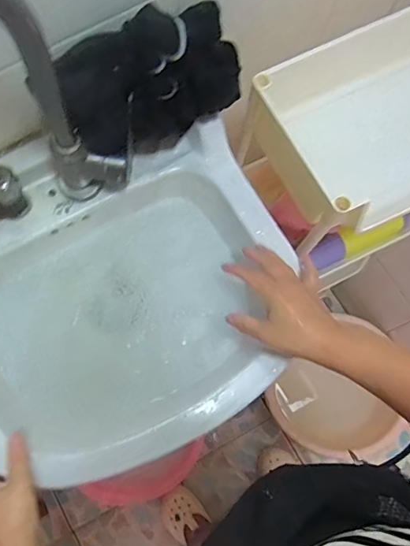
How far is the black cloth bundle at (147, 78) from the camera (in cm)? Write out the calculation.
Opposite edges: (71, 128), (231, 42)
Actual span: about 20.0 cm
Apparent span = sqrt((231 - 71)^2 + (128 - 42)^2) = 182 px
Focal length: about 470 px
Distance = focal length * actual span / apparent span = 470 * 20.0 / 182 = 51.6 cm
